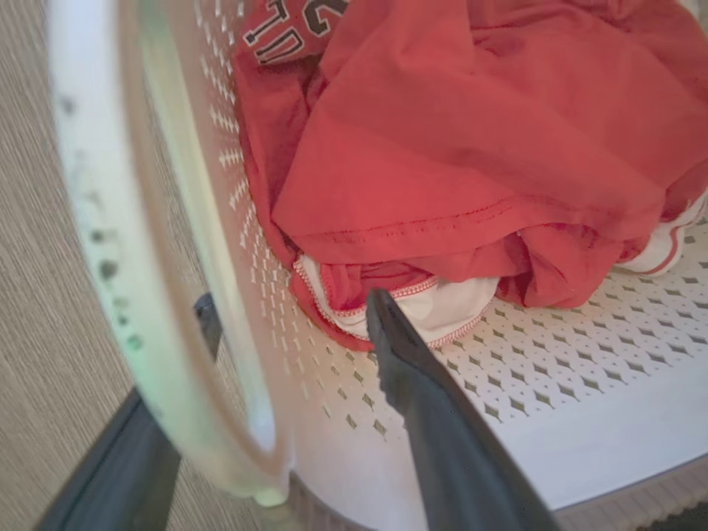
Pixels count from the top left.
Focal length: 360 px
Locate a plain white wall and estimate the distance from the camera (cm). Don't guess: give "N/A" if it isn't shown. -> N/A
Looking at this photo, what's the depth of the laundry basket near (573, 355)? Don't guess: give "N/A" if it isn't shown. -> 18.4cm
